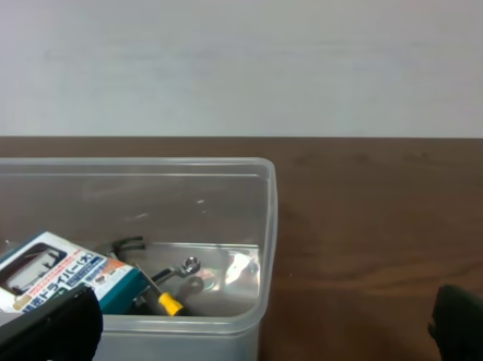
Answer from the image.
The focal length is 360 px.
**Is the container at pixel (193, 203) beyond where the jaws end up after a 60 cm advance along their pointing direction?
[a] No
[b] Yes**
[a] No

**For this frame, decide whether the end effector is aligned with the container at pixel (193, 203) to within 5 cm.
[a] No
[b] Yes**
[a] No

